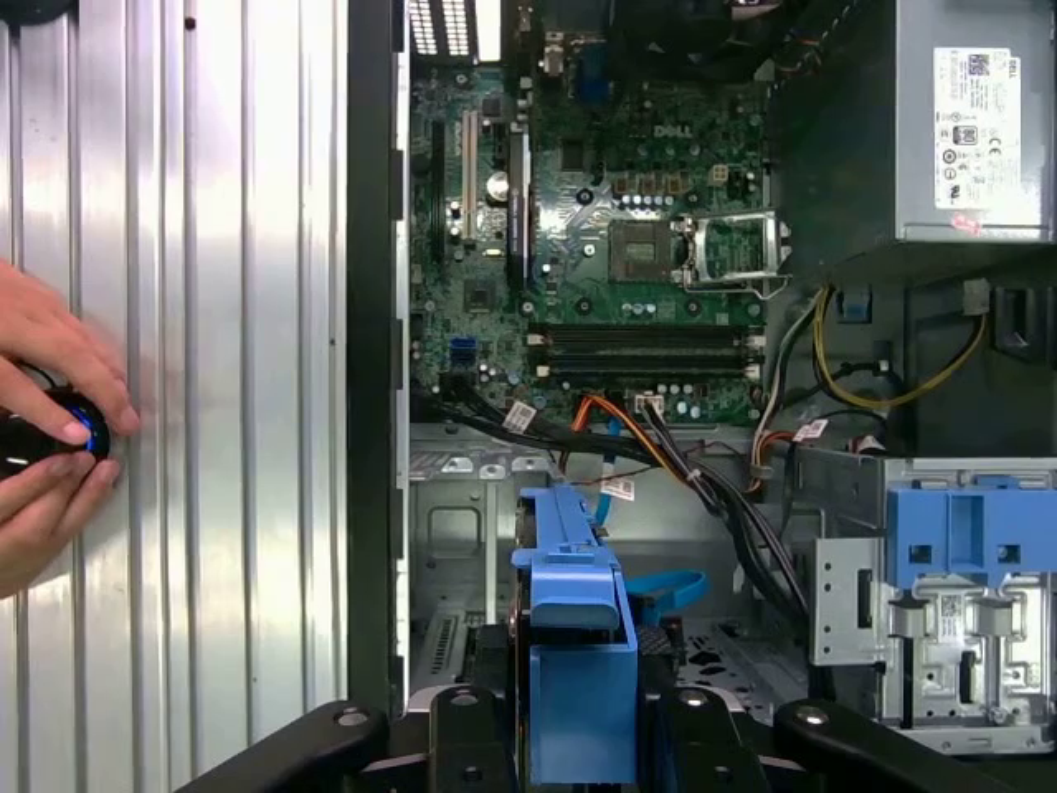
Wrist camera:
Relative to the motherboard seen at (592, 243), tell me if the white sticker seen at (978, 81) is right or left in the image.
right
Quick check: is the white sticker too wide for fingers that open to 6cm?
No
Which way does the white sticker have to go in the picture to reach the motherboard seen at (592, 243)? Up or down?
down
